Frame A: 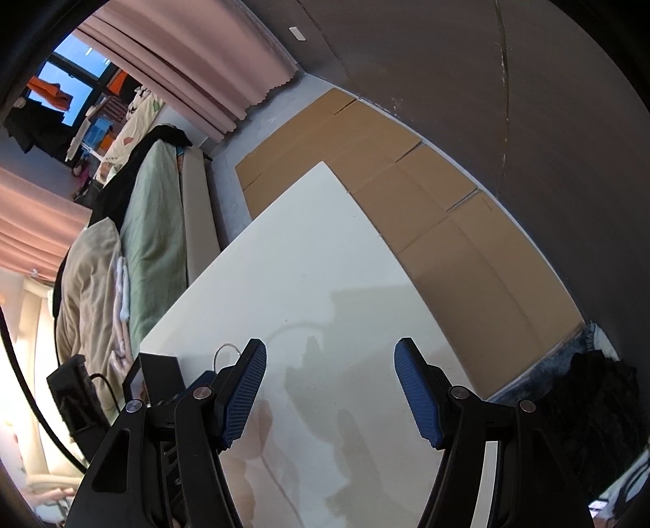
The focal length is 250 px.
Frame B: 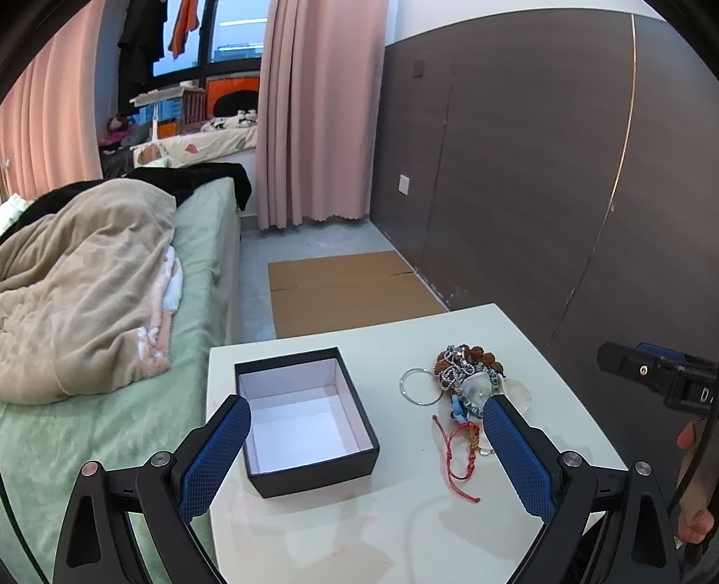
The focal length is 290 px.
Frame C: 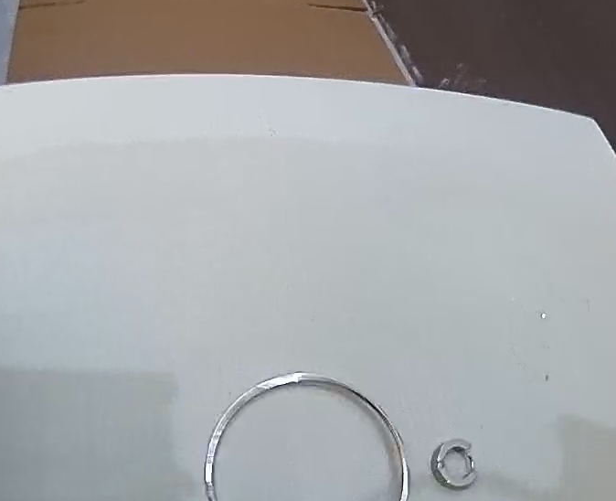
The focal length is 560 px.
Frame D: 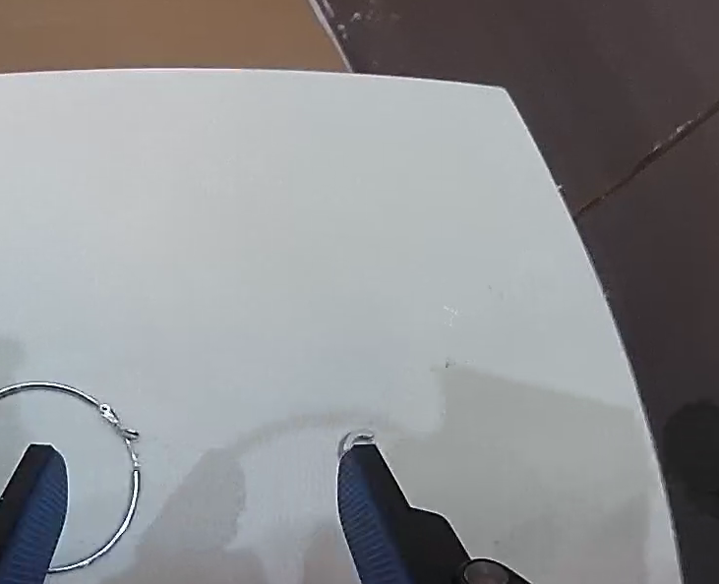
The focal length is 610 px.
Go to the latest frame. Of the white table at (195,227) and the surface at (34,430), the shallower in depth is the surface at (34,430).
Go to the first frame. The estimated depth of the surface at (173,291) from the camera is 53.4 centimetres.
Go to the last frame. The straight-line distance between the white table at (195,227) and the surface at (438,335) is 9.0 centimetres.
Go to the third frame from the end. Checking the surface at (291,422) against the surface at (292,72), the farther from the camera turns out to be the surface at (292,72).
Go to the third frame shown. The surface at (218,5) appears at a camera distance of 97.0 centimetres.
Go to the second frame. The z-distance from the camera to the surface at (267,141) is 132.4 centimetres.
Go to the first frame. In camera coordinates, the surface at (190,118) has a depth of 104.3 centimetres.
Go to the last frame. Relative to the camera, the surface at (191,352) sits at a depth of 16.3 centimetres.
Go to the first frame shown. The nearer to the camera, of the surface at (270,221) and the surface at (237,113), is the surface at (270,221).
